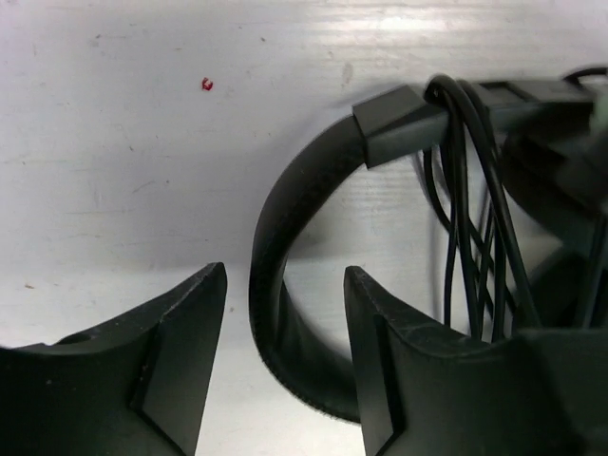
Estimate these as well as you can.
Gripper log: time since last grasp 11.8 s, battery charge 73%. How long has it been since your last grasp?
It has been 11.8 s since my last grasp.

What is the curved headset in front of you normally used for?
Listening to audio

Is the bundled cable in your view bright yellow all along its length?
No, the bundled cable is black.

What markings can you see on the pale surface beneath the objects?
It has scattered scuffs and scratches, plus a small red spot.

